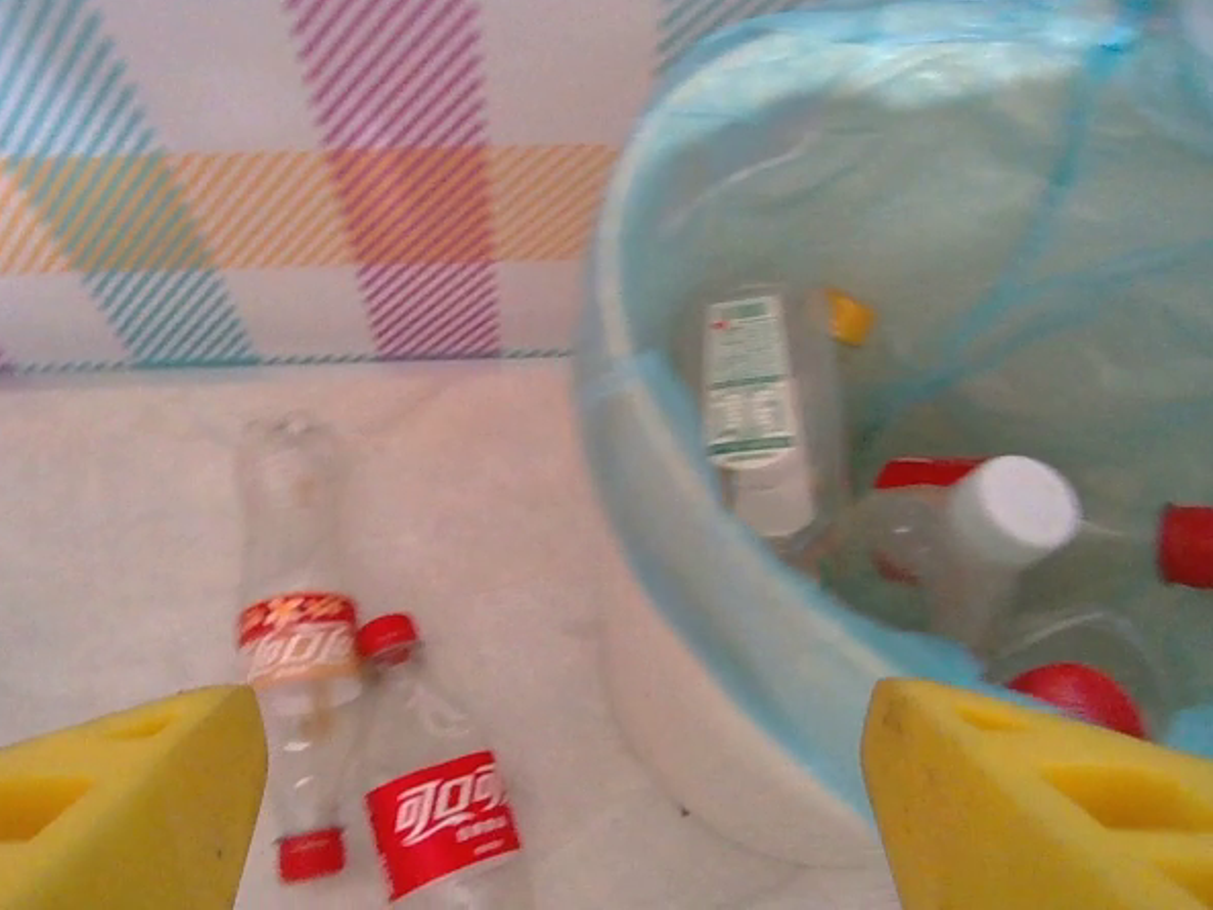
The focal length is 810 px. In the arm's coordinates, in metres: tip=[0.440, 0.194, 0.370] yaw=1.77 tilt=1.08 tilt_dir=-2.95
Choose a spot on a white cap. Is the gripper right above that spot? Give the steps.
White cap: pixel (1015, 510)
Where the gripper would land: below the image
Error right in the image ≈ 0.141 m
Error up in the image ≈ 0.094 m
Image right, in the arm's axes = (cos(yaw), sin(yaw)) = (cos(1.77), sin(1.77)) = (-0.198, 0.980)
Image up, in the arm's axes = (-sin(yaw), cos(yaw)) = (-0.980, -0.198)
Move = error right × image right + error up × image up = 0.141 × (-0.198, 0.980) + 0.094 × (-0.980, -0.198) = (-0.120, 0.120) m
New position = tip + move = (0.440, 0.194) + (-0.120, 0.120) = (0.320, 0.314) m
Length of the move = √((-0.120)² + 0.120²) = 0.170 m
Lined up (within 0.02 m)? 0.170 ≥ 0.02, so no
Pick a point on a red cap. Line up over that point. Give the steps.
Red cap: pixel (316, 853)
Where the gripper would land: below the image
Error right in the image ≈ -0.104 m
Error up in the image ≈ 0.027 m
Image right, in the arm's axes = (cos(yaw), sin(yaw)) = (cos(1.77), sin(1.77)) = (-0.198, 0.980)
Image up, in the arm's axes = (-sin(yaw), cos(yaw)) = (-0.980, -0.198)
Move = error right × image right + error up × image up = -0.104 × (-0.198, 0.980) + 0.027 × (-0.980, -0.198) = (-0.006, -0.107) m
New position = tip + move = (0.440, 0.194) + (-0.006, -0.107) = (0.434, 0.087) m
Length of the move = √((-0.006)² + (-0.107)²) = 0.107 m
Lined up before moving (within 0.02 m)? 0.107 ≥ 0.02, so no
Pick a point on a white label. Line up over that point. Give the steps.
White label: pixel (747, 356)
Where the gripper would land: below the image
Error right in the image ≈ 0.074 m
Error up in the image ≈ 0.171 m
Image right, in the arm's axes = (cos(yaw), sin(yaw)) = (cos(1.77), sin(1.77)) = (-0.198, 0.980)
Image up, in the arm's axes = (-sin(yaw), cos(yaw)) = (-0.980, -0.198)
Move = error right × image right + error up × image up = 0.074 × (-0.198, 0.980) + 0.171 × (-0.980, -0.198) = (-0.182, 0.039) m
New position = tip + move = (0.440, 0.194) + (-0.182, 0.039) = (0.258, 0.233) m
Length of the move = √((-0.182)² + 0.039²) = 0.186 m
Lined up before moving (within 0.02 m)? 0.186 ≥ 0.02, so no
